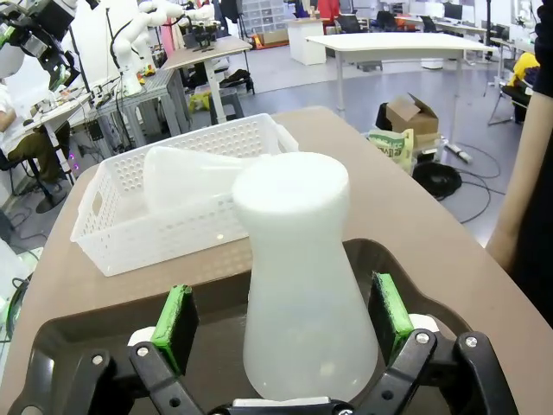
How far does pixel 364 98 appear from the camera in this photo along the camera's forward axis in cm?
326.1

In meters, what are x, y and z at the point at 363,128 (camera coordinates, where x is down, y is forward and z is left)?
(-0.769, 2.637, -0.761)

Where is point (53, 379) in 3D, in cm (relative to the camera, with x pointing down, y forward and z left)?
(17.1, 23.3, 23.4)

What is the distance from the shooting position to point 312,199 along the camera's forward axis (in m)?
0.119

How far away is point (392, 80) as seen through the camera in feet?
12.404

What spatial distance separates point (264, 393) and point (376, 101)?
135.31 inches

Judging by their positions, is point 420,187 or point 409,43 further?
point 409,43

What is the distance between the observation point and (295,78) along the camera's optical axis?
13.594 feet

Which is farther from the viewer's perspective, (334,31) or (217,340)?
(334,31)

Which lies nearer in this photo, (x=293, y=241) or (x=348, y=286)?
(x=293, y=241)

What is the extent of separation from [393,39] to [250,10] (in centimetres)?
535.9

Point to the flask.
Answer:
[302,294]

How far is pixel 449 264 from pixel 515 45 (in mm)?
4497

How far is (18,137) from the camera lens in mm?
1749

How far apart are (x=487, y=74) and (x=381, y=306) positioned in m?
5.599

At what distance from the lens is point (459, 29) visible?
14.857ft

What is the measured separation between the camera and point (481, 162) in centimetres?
199.9

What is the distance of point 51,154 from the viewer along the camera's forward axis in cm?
208.2
